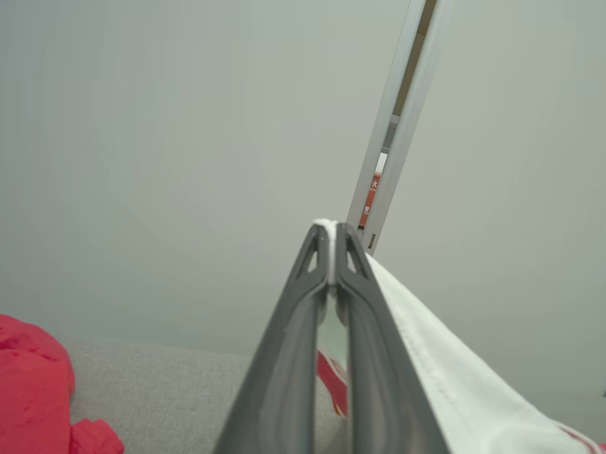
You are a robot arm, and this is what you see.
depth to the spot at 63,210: 61 cm.
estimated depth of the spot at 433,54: 58 cm.
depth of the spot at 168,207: 63 cm.
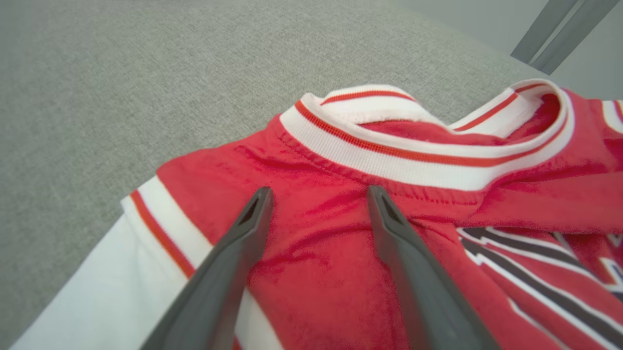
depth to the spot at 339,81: 15 cm.
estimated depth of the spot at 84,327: 8 cm.
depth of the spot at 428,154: 10 cm.
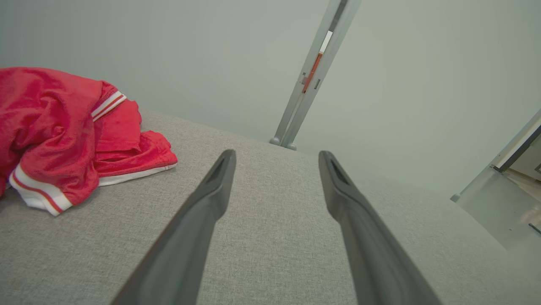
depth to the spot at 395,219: 39 cm.
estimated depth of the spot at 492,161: 90 cm.
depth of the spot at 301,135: 80 cm.
